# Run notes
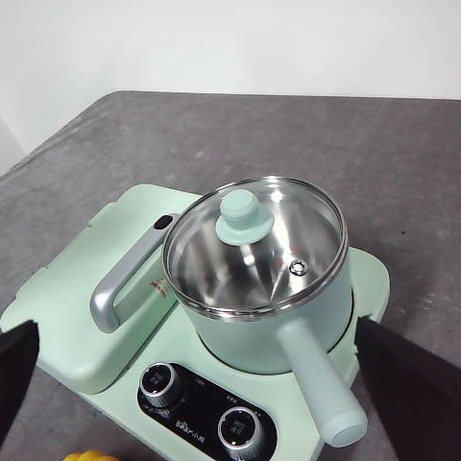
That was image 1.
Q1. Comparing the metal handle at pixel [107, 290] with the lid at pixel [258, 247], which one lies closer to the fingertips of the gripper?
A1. The lid

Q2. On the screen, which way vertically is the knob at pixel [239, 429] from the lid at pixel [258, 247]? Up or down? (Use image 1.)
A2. Down

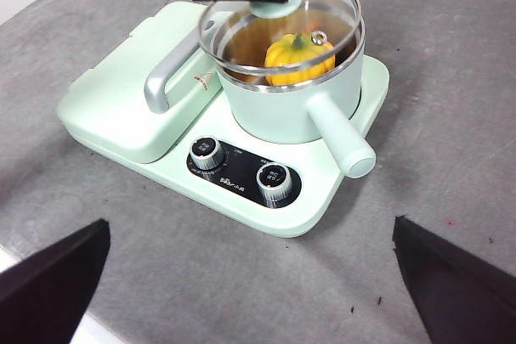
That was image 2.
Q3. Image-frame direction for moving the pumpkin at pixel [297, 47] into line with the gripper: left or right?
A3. Left

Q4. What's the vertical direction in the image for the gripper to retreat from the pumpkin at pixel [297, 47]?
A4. Down

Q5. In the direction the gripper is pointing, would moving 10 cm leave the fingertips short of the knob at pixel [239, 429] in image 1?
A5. Yes

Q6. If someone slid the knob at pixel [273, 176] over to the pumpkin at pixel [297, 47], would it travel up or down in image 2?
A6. Up

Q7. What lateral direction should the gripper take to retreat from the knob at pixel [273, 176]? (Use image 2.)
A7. Left

